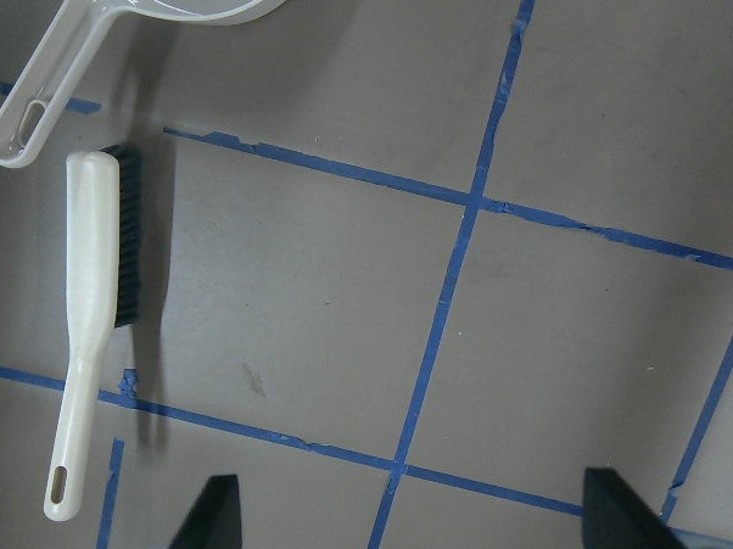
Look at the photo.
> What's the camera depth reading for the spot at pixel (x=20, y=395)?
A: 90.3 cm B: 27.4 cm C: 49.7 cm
C: 49.7 cm
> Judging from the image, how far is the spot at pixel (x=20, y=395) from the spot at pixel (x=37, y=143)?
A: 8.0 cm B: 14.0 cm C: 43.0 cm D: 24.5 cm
D: 24.5 cm
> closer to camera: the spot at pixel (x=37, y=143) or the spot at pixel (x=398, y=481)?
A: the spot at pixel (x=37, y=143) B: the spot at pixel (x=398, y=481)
A: the spot at pixel (x=37, y=143)
